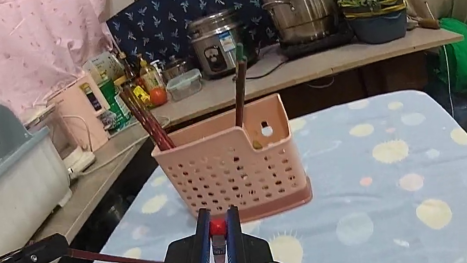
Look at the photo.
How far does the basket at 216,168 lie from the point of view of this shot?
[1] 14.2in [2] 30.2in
[1]
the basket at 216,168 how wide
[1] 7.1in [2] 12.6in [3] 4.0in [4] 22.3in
[1]
